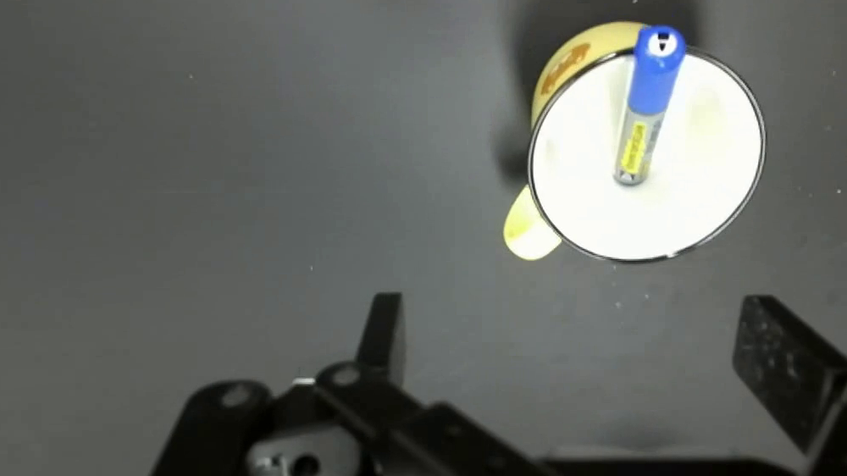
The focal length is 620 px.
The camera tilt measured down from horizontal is 60 degrees.
